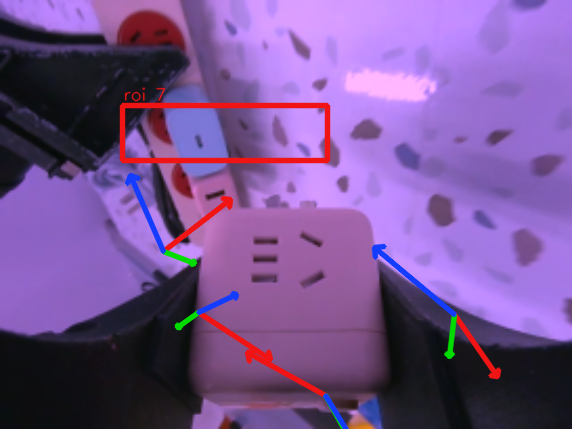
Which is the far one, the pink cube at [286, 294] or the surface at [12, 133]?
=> the surface at [12, 133]
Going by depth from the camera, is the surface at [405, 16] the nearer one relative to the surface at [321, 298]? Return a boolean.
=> false
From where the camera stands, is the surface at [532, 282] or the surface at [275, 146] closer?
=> the surface at [532, 282]
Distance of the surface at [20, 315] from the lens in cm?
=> 67.0 cm
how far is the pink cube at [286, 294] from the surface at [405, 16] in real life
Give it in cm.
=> 12.2 cm
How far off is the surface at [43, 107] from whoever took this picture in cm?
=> 18.7 cm
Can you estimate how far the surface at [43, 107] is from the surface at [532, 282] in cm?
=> 26.6 cm
